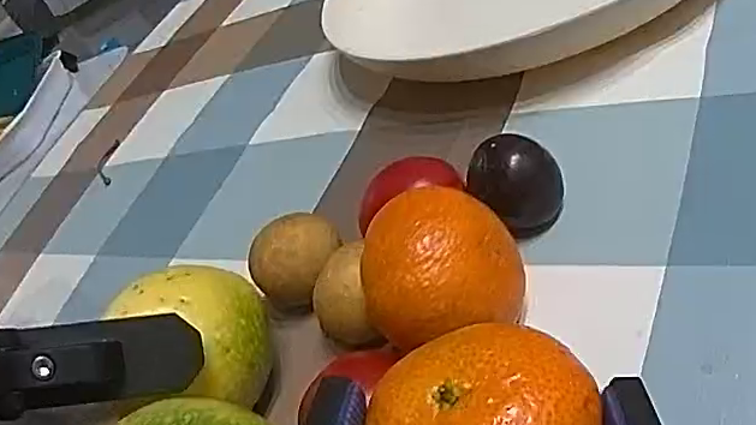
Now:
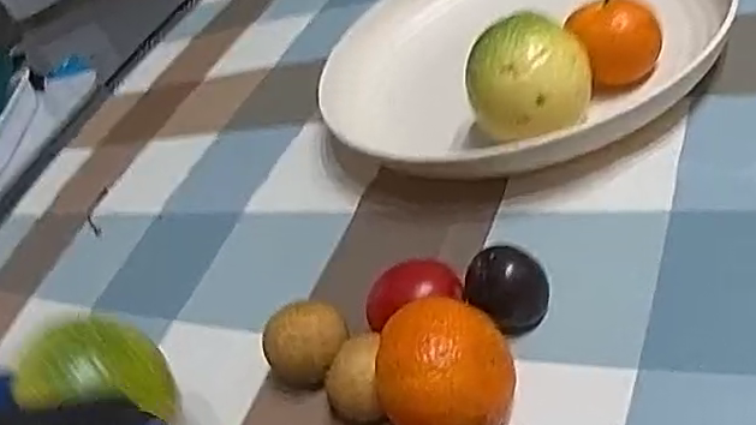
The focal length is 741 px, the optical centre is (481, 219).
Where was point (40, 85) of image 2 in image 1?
[73, 66]
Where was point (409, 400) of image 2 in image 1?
[401, 301]
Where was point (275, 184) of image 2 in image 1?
[283, 113]
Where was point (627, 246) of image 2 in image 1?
[654, 136]
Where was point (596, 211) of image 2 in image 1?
[619, 103]
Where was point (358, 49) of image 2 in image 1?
out of view
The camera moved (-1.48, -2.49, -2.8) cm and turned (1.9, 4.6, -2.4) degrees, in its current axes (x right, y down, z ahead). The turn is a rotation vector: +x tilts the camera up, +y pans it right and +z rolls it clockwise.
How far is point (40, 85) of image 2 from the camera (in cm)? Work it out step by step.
Match in image 1: (73, 66)
Lens distortion: too large to triangulate
Depth ≈ 91.1 cm
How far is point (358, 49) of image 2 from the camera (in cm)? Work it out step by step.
Match in image 1: out of view, so can't triangulate
Depth ≈ 37.0 cm
